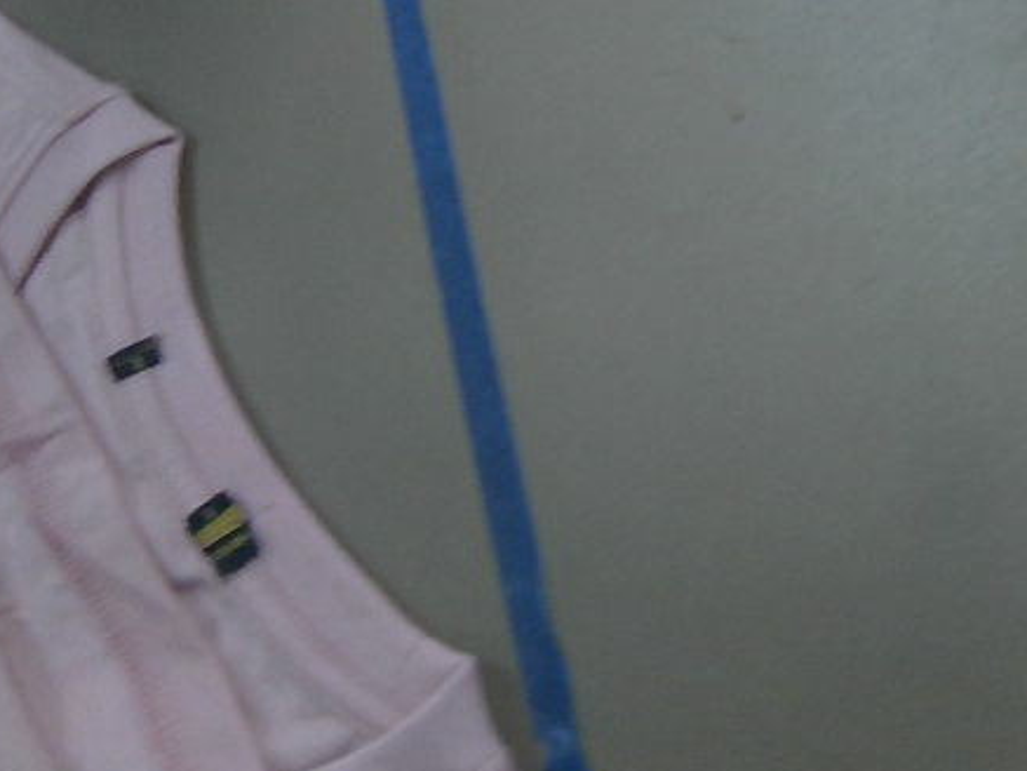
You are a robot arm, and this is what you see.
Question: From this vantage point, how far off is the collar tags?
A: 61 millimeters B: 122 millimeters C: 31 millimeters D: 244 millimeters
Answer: D: 244 millimeters

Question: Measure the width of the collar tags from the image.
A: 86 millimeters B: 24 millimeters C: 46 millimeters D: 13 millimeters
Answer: D: 13 millimeters

